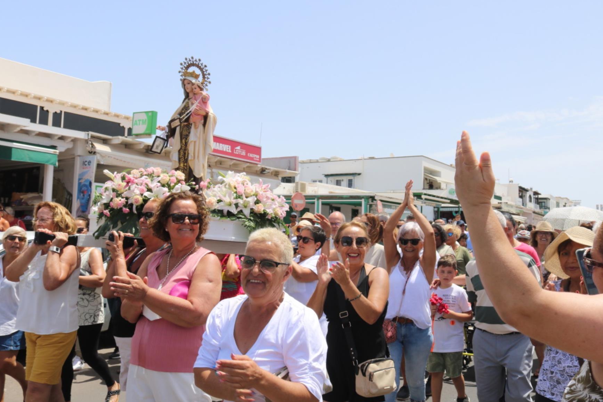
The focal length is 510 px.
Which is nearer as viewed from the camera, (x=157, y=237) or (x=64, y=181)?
(x=157, y=237)

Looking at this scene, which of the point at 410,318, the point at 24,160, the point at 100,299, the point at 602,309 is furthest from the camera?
the point at 24,160

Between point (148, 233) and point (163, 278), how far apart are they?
901mm

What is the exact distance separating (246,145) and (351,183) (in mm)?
26437

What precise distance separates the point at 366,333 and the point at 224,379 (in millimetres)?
1751

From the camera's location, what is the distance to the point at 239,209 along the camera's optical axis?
463 cm

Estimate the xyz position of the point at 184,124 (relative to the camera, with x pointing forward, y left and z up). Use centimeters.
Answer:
(575, 132, 86)

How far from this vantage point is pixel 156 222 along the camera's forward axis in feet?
11.8

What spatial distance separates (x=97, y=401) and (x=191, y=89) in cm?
363

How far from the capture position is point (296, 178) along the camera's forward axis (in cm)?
4790

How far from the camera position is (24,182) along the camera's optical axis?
16457mm

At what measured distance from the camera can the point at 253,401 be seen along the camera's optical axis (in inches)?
85.0

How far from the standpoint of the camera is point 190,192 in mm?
3856

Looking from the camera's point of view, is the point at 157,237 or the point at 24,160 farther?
the point at 24,160

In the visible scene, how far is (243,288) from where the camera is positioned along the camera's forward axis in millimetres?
2496

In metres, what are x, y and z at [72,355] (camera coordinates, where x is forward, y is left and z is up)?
(4.80, 2.14, -1.45)

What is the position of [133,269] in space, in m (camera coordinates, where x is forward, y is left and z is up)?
(4.07, 1.34, -0.55)

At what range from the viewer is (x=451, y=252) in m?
6.81

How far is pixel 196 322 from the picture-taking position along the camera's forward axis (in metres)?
3.06

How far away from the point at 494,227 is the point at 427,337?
3.35 metres

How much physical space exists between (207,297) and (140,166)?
1442cm

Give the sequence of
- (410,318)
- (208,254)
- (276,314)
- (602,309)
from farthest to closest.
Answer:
(410,318) > (208,254) > (276,314) > (602,309)
